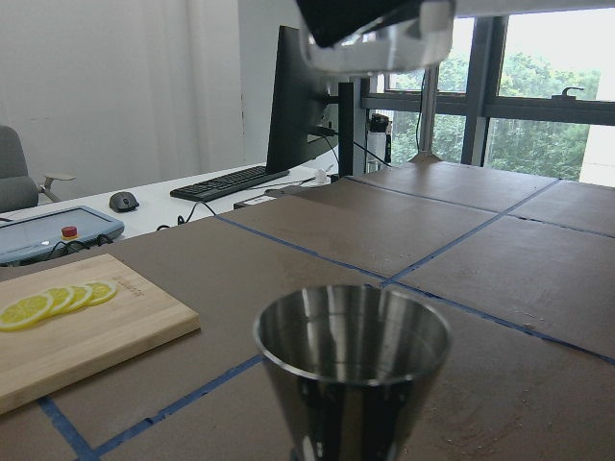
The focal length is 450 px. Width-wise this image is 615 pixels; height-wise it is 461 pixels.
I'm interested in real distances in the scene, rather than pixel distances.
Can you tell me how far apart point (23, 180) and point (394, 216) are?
6.440 feet

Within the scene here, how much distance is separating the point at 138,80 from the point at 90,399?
260.4 cm

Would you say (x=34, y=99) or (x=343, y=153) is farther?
(x=34, y=99)

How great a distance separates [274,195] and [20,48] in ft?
6.041

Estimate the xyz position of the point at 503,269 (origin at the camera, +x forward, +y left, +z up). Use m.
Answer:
(0.636, -0.277, -0.052)

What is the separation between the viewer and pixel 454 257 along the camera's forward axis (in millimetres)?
672

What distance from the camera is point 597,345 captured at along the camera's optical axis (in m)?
0.459

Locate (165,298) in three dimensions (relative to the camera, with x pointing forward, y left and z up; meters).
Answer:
(0.513, 0.163, -0.075)

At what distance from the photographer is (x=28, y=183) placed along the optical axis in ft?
6.902

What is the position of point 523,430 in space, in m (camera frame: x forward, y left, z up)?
(0.350, -0.169, -0.155)

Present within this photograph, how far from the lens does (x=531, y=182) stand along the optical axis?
111.4 cm

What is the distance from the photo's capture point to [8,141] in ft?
6.728

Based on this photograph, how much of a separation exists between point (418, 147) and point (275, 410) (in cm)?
116.2

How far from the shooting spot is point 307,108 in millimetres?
1105

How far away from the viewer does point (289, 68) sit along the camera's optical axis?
97.0 centimetres

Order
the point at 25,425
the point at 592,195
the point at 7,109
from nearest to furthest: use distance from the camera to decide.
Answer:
the point at 25,425
the point at 592,195
the point at 7,109

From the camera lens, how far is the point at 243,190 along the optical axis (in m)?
1.426

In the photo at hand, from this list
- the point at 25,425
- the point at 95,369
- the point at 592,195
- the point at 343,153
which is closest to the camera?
the point at 25,425

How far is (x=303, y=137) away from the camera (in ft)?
3.705

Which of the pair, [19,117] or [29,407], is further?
[19,117]

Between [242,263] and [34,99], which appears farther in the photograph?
[34,99]

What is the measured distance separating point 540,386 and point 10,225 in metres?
1.093

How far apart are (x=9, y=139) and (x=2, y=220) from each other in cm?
121.5
